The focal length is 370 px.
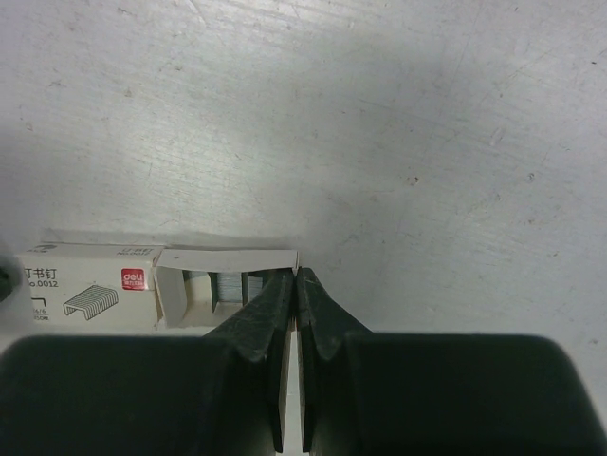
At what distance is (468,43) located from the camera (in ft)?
0.391

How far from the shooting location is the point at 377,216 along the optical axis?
0.144 meters

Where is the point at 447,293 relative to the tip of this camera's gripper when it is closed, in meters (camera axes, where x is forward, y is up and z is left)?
(0.008, -0.009, -0.064)

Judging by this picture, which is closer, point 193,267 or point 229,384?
point 229,384

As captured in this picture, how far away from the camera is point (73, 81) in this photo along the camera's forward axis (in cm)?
12.6

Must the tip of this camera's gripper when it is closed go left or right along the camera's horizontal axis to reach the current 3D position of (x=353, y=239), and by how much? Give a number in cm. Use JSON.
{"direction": "right", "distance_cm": 2.3}

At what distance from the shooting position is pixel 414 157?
13.4cm

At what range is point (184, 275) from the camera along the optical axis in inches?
5.98

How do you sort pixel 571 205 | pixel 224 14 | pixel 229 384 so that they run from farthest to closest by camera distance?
pixel 571 205 > pixel 224 14 > pixel 229 384

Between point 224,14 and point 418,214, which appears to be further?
point 418,214

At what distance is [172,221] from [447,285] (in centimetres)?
11.5

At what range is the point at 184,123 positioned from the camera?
0.131m

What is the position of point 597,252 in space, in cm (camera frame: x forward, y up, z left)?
(14.8, -1.0, -11.8)

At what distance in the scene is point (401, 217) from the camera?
0.144m

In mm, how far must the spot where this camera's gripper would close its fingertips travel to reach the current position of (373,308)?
39

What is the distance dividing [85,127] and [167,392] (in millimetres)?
132

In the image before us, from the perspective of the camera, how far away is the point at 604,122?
0.420ft

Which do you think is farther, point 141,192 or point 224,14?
point 141,192

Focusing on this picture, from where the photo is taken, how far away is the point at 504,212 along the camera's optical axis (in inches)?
5.58

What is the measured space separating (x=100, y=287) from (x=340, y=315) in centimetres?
9.7

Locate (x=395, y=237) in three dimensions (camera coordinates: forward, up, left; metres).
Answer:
(0.147, -0.004, -0.037)

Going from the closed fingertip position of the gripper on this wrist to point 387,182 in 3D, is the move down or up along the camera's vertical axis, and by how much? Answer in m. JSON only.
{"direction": "up", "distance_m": 0.035}

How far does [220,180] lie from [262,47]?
48mm

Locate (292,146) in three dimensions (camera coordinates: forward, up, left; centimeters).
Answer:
(13.4, 2.9, 0.3)

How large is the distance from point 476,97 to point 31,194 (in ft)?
0.552

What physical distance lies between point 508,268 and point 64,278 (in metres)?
0.174

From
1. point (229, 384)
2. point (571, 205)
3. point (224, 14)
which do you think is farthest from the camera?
point (571, 205)
